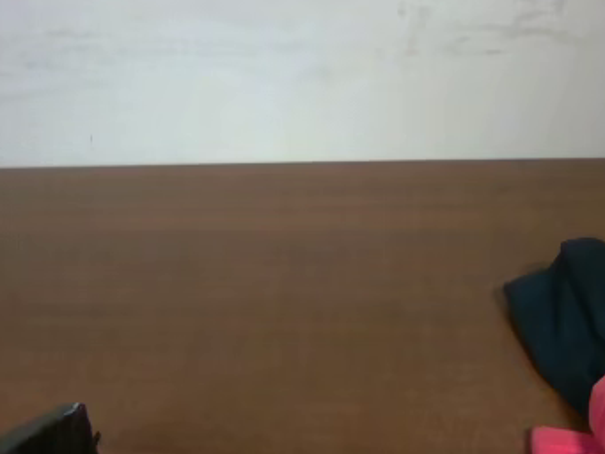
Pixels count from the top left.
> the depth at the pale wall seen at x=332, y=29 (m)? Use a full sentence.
The z-distance from the camera to the pale wall seen at x=332, y=29 is 0.568 meters.
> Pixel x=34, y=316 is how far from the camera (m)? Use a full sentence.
From the viewpoint of this photo, pixel x=34, y=316 is 0.439 meters away.
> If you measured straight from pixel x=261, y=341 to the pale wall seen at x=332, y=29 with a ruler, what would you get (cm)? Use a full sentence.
Pixel x=261, y=341 and the pale wall seen at x=332, y=29 sit about 33.1 centimeters from each other.
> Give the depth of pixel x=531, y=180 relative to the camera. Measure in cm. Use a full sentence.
Pixel x=531, y=180 has a depth from the camera of 55.0 centimeters.
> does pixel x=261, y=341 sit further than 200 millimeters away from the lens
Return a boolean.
true
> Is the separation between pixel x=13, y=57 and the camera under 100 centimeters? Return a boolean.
true
